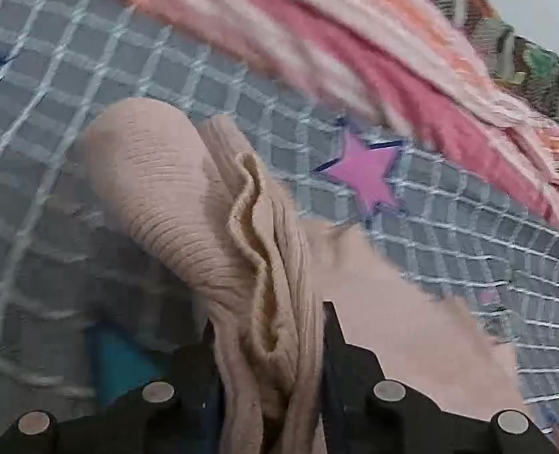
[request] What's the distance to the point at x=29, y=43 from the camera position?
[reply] About 29.1 cm.
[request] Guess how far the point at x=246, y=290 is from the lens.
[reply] I'd say 11.0 cm.
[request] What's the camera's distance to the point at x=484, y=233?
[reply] I'd estimate 50.0 cm.
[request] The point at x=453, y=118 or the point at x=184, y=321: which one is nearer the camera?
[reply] Looks like the point at x=184, y=321.
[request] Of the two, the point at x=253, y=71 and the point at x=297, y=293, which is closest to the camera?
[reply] Looks like the point at x=297, y=293.
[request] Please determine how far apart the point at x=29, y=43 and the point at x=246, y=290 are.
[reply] The distance is about 33.2 cm.
